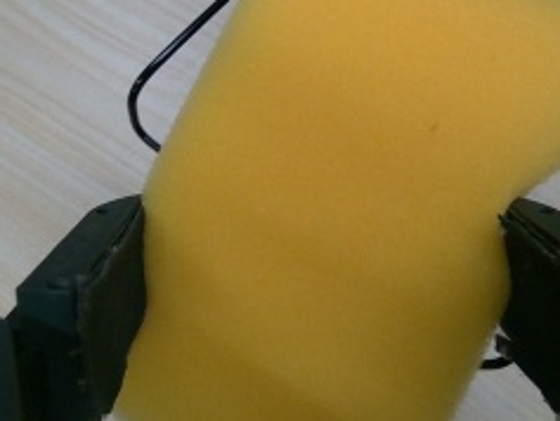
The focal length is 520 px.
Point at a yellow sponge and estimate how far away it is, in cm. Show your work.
Position in the image: (412, 79)
Edge pixels: (177, 125), (505, 295)
Size in pixels = √((505 - 177)² + (295 - 125)²) = 369 px
True size ≈ 6.7 cm
Depth = focal length · true size / size in pixels = 520 · 6.7 / 369 = 9.4 cm
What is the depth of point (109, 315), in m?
0.077
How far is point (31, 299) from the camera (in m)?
0.066
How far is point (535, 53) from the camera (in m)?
0.087
